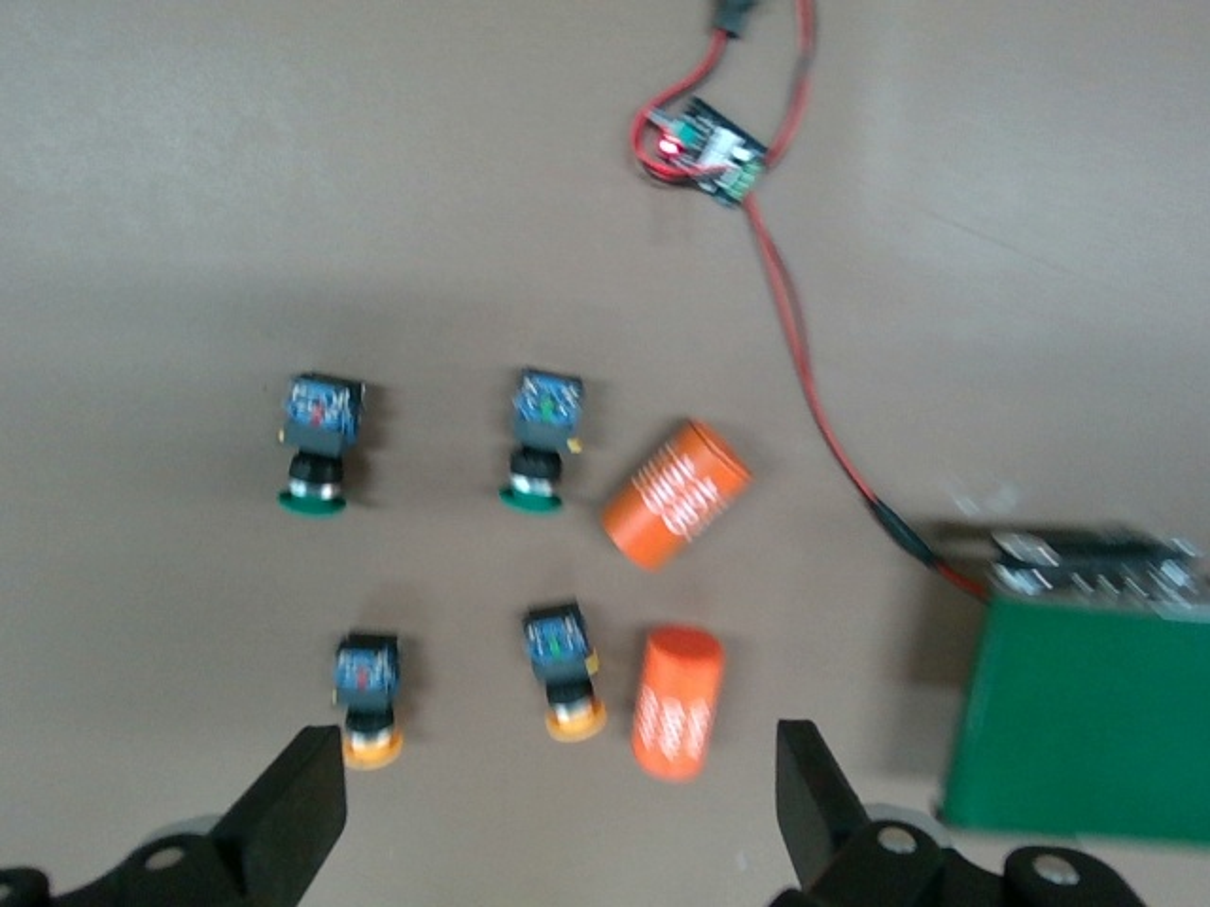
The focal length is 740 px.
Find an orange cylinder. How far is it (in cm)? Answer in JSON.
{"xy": [691, 480], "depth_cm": 39.8}
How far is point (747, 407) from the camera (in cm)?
42.6
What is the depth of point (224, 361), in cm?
42.3
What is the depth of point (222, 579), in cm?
46.3
